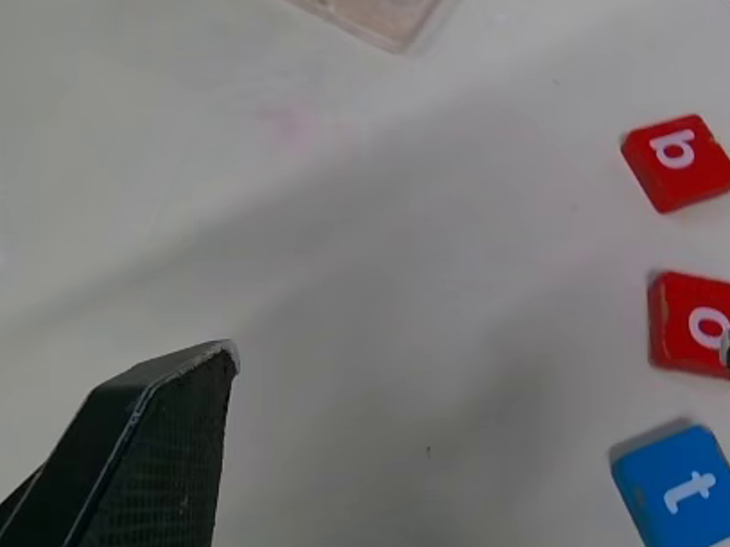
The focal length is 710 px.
### In three-dimensional space, how far apart are the point at (381, 2) and the point at (124, 526)?
254 mm

### In three-dimensional space, how far apart are the point at (513, 526) and the point at (648, 361)?
72 mm

### In three-dimensional space, how far apart are the point at (255, 169) and the point at (684, 517)?
169 mm

### Is the point at (124, 526) further away from the camera than the point at (648, 361)? Write 1 for yes and 0 for no.
0

### How far off is the point at (255, 169) from whoever took this picture?
241 mm

